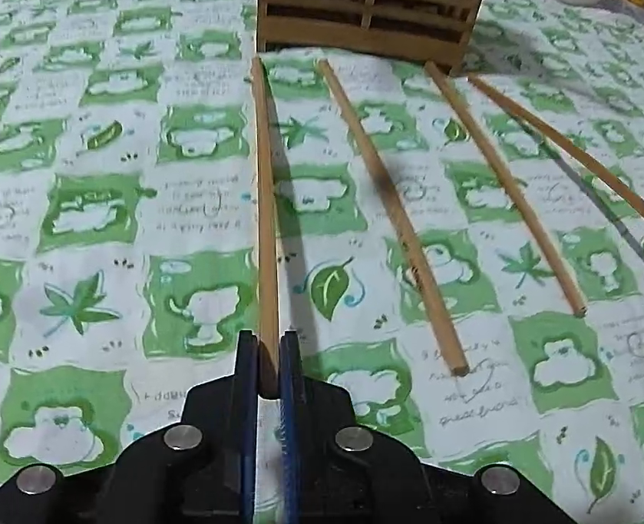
What's the range from the camera to the spot at pixel <79, 331> (inches)?

5.8 inches

Which sits closer to the camera, the spot at pixel <123, 487> or the spot at pixel <536, 449>, in this frame?

the spot at pixel <123, 487>

From where the camera sits, does the spot at pixel <601, 427> lie nearer than the spot at pixel <450, 259>? (Y/N)

Y

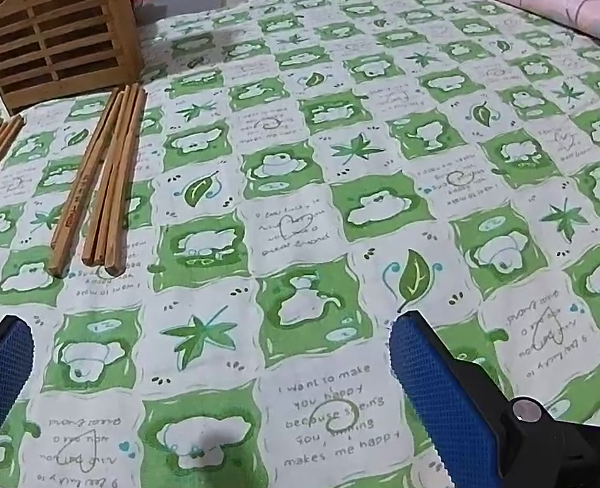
What's the range from the camera to the spot at pixel <247, 121> (inches)?

10.9 inches

Which sits closer to the camera, the spot at pixel <403, 141> or the spot at pixel <403, 482>, in this frame?

the spot at pixel <403, 482>

From where the camera sits, does the spot at pixel <340, 97> lie nearer than the spot at pixel <309, 282>? (Y/N)

N

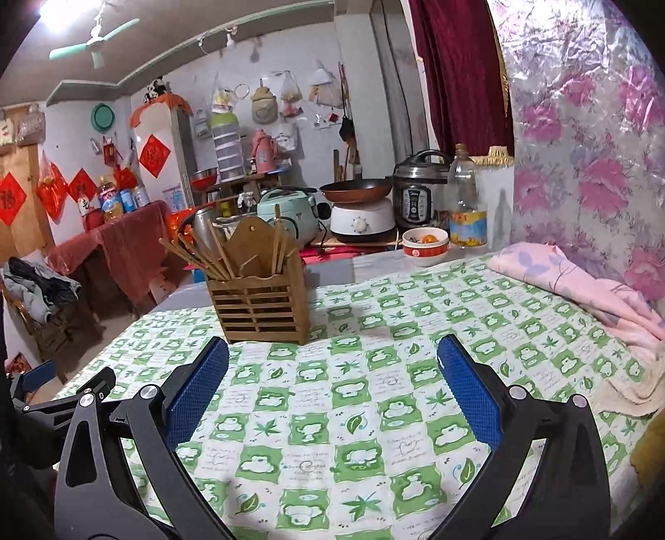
What's the range from the camera to the spot at pixel <343, 177> (inches)?

87.3 inches

Which sits closer to the camera, the spot at pixel <285, 114> or the spot at pixel <210, 207>, in this frame?

the spot at pixel <210, 207>

From where the camera sits, does the spot at pixel <320, 445> lie nearer than the spot at pixel <357, 99>? (Y/N)

Y

